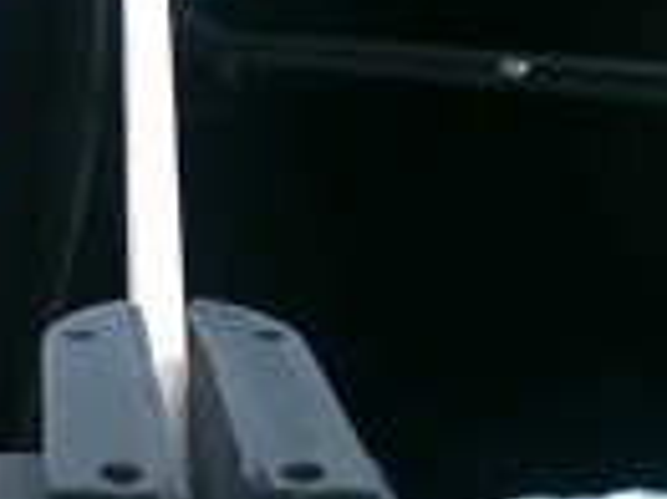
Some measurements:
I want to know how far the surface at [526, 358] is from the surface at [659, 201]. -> 23.5 cm
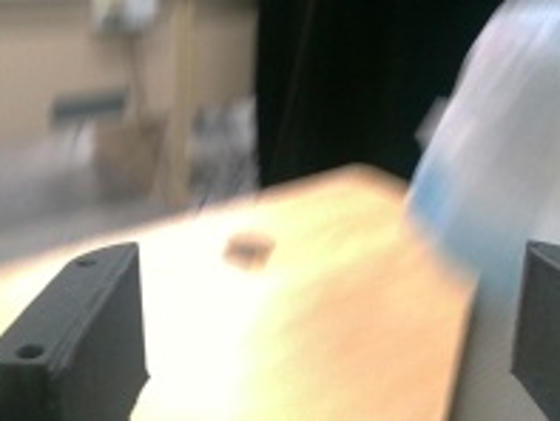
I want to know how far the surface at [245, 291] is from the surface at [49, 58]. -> 122.4 cm
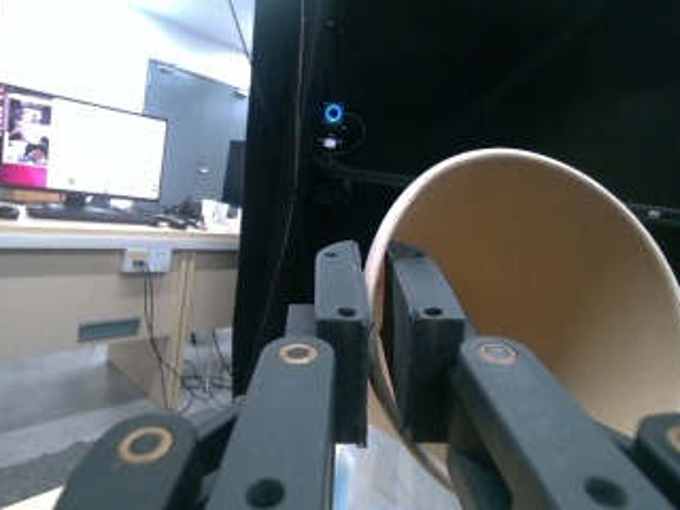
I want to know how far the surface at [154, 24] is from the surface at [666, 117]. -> 476.2 cm
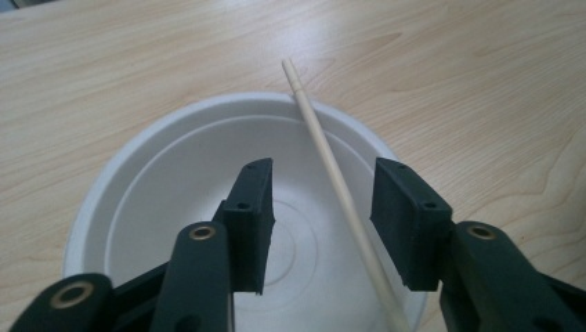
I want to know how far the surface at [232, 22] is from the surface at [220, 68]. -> 6.1 cm
